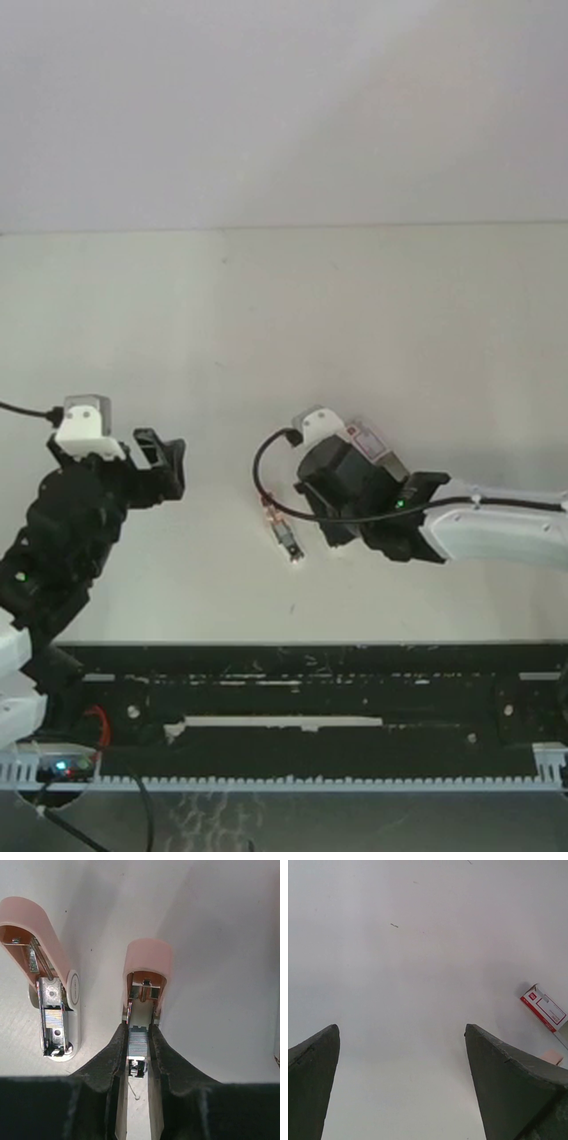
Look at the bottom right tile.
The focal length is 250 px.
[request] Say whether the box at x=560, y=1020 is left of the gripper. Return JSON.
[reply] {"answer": false}
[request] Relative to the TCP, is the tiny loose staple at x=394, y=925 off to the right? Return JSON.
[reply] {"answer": false}
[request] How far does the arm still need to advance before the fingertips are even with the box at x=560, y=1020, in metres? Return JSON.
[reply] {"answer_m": 0.125}
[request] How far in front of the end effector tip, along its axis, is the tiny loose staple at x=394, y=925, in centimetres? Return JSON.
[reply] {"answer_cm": 25.0}
